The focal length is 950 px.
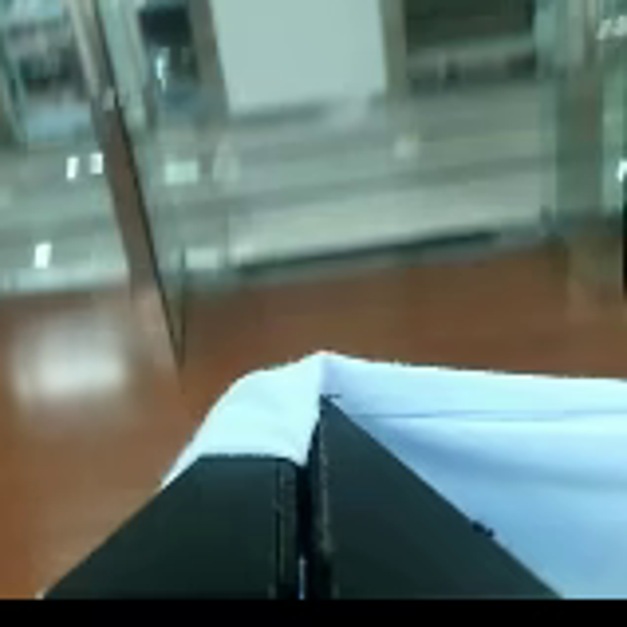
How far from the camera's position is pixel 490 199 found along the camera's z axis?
1.619m

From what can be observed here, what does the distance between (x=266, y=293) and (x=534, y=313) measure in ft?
1.416

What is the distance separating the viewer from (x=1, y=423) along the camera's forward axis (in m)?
1.303

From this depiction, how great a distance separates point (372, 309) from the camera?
1.449 metres

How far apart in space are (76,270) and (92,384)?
335 millimetres

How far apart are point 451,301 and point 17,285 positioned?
0.753m

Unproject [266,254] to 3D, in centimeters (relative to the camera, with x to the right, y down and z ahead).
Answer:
(-8.2, -10.3, 163.8)

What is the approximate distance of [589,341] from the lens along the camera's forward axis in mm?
1290

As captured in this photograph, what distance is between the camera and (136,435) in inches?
48.51

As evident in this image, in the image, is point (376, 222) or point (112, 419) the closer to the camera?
point (112, 419)

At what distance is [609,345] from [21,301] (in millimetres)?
975

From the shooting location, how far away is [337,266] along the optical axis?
160.1 centimetres

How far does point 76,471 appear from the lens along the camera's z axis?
1.177 meters

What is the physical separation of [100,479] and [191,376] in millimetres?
234

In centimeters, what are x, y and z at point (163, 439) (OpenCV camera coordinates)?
(-19.1, 16.1, 121.3)

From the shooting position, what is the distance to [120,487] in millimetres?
1138

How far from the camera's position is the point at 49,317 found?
61.81 inches

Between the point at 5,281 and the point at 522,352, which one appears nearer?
the point at 522,352

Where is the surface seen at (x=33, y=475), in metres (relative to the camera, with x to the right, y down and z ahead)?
(-0.348, 0.201, 1.184)

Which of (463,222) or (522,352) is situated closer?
(522,352)

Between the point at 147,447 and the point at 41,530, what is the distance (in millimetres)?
174
